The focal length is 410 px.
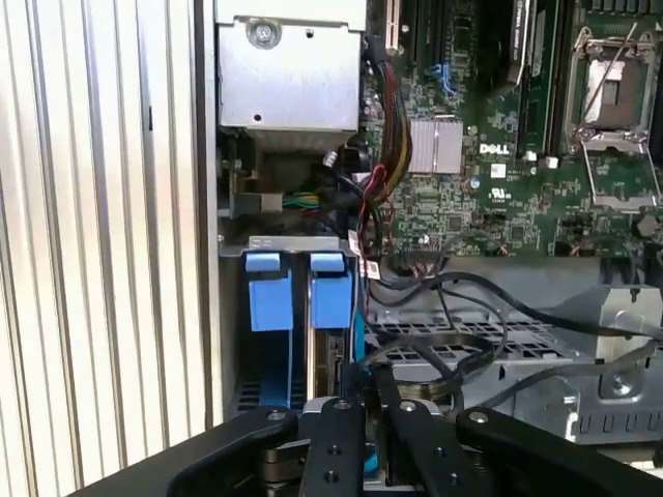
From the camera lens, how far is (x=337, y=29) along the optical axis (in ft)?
0.59

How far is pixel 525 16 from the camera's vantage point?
26.4 cm

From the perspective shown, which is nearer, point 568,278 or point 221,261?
point 221,261

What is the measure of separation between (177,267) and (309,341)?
0.17m

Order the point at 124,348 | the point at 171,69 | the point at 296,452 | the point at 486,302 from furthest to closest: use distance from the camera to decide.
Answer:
the point at 486,302 → the point at 124,348 → the point at 171,69 → the point at 296,452

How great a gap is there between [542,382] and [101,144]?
0.37 meters

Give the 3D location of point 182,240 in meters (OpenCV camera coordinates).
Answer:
(-0.124, -0.011, 0.342)

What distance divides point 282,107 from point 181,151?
0.585 ft

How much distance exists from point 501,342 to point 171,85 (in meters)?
0.33

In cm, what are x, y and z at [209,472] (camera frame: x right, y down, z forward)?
(-2.6, 4.7, 8.7)

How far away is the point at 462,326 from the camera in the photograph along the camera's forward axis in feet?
1.20

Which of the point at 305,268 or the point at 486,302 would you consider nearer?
the point at 305,268

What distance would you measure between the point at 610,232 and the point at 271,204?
0.32m

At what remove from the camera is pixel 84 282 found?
1.106 ft

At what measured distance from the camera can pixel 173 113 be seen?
1.072 ft

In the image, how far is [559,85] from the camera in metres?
0.34

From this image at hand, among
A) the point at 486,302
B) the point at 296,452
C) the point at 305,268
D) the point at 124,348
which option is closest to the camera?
the point at 296,452

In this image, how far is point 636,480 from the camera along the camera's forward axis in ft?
0.25

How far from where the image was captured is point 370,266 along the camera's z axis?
0.988 feet

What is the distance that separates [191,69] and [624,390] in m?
0.42

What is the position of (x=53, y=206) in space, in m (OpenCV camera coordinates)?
(-0.222, -0.038, 0.324)

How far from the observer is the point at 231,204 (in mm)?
209

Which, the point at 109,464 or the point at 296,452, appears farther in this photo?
the point at 109,464
